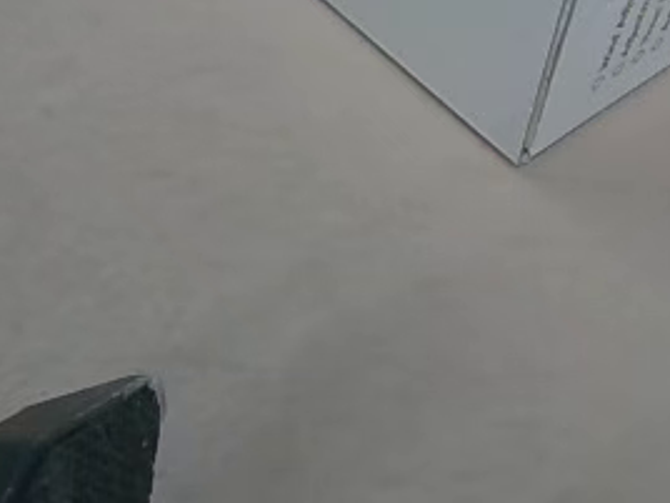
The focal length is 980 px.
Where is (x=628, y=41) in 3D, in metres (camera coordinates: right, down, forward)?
(0.061, -0.043, 0.200)

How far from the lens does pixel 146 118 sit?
8.69 inches

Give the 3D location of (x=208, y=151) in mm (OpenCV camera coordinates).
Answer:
(-27, -21, 216)

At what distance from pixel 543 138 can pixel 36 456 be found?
0.156 meters

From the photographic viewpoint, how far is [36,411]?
3.33 inches

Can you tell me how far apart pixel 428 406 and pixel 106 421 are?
0.102m

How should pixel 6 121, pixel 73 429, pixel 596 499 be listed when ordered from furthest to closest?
pixel 6 121 > pixel 596 499 > pixel 73 429

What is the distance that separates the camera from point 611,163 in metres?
0.218

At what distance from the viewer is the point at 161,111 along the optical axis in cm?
22.2

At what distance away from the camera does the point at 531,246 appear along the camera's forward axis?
0.669ft

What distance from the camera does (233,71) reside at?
230mm

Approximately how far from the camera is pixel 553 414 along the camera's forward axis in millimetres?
180

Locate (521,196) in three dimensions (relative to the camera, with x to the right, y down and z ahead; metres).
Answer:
(0.041, -0.012, 0.211)

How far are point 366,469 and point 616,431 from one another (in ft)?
0.157

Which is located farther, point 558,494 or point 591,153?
point 591,153

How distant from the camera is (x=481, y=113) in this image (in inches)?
8.19

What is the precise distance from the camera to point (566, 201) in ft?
0.691

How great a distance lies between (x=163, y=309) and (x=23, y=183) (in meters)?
0.043

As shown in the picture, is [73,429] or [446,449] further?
[446,449]

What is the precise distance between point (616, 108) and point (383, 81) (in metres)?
0.055

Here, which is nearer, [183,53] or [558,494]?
[558,494]

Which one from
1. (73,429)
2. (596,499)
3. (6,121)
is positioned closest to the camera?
(73,429)

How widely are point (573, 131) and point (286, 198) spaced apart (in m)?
0.068
